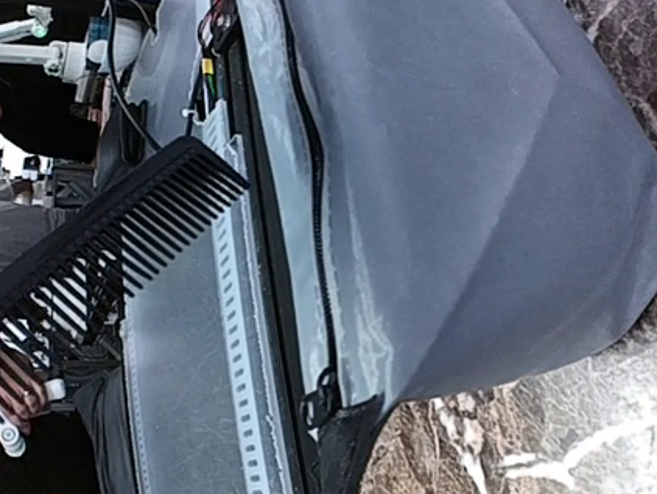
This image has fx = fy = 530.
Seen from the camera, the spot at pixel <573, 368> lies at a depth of 15.9 centimetres.
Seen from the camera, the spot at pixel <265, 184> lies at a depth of 35.8 centimetres.
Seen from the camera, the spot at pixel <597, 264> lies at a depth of 11.3 centimetres.
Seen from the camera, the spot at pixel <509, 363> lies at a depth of 10.5 centimetres.
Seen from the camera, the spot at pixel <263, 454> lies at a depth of 33.2 centimetres.
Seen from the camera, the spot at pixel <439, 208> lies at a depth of 9.9 centimetres.
